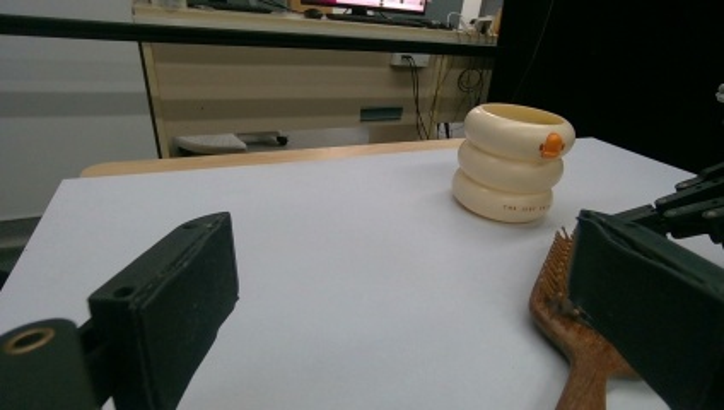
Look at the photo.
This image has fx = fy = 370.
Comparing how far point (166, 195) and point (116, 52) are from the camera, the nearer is point (166, 195).
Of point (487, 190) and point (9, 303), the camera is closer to point (9, 303).
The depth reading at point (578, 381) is 0.189 metres.
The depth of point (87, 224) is 0.301 metres.
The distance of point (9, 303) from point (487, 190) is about 0.367 metres.
